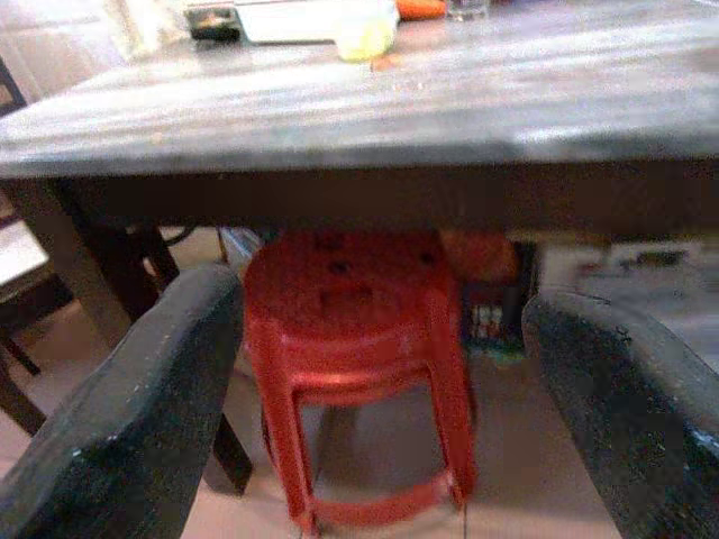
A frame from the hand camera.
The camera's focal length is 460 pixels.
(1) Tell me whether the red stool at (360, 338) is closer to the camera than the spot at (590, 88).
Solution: No.
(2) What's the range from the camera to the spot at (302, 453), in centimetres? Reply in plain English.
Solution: The spot at (302, 453) lies at roughly 67.3 cm from the camera.
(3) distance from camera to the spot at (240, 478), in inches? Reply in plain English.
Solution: The camera sees the spot at (240, 478) at a depth of 34.9 in.
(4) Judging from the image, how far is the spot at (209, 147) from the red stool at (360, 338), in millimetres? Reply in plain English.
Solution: Taking depth into account, the spot at (209, 147) and the red stool at (360, 338) are 287 mm apart.
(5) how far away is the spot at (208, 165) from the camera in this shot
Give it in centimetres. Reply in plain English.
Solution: The spot at (208, 165) lies at roughly 34.5 cm from the camera.
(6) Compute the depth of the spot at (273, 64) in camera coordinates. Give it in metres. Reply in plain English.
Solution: Seen from the camera, the spot at (273, 64) lies at a depth of 0.514 m.
